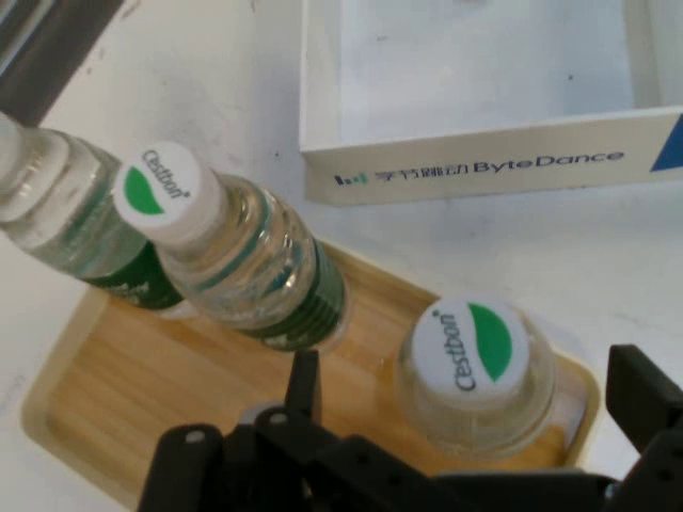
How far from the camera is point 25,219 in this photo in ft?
0.877

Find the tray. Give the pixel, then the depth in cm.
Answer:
(128, 373), 40.5 cm

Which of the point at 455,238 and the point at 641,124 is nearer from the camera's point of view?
the point at 641,124

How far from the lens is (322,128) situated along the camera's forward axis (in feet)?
1.255

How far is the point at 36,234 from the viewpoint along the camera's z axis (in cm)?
27.4

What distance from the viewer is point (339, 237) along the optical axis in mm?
398

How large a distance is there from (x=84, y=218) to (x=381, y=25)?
0.803ft

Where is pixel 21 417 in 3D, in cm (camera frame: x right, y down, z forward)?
(-19.6, 9.9, 39.8)

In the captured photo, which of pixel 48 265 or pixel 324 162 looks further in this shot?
pixel 324 162

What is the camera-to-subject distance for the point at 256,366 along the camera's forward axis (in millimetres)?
386

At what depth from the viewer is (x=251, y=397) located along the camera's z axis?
0.382 m

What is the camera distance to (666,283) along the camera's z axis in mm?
348

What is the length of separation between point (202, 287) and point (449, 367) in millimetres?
106

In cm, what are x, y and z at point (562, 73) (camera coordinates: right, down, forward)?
(13.3, -11.0, 39.2)

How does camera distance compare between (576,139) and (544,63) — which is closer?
(576,139)

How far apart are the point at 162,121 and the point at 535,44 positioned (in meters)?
0.252

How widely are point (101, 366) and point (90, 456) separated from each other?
5.4cm

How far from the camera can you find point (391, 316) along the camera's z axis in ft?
1.226
